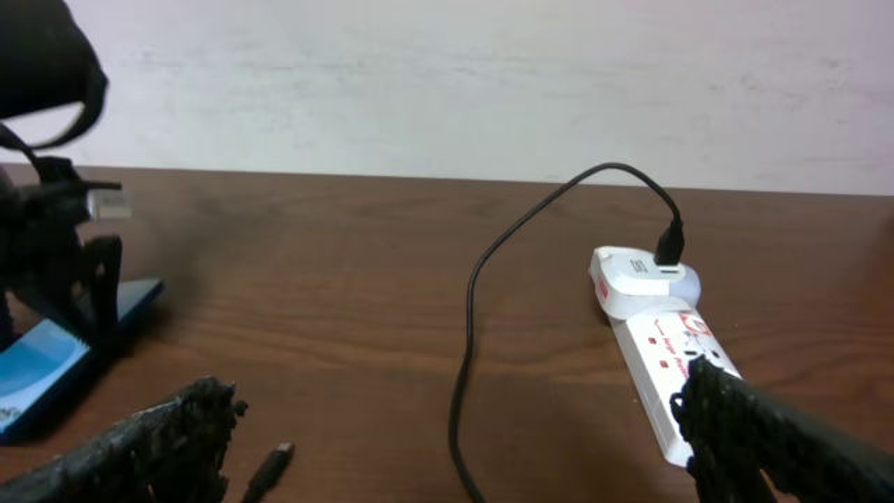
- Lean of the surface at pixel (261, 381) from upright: 90 deg
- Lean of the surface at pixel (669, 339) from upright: 87 deg
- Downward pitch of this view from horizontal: 32 deg
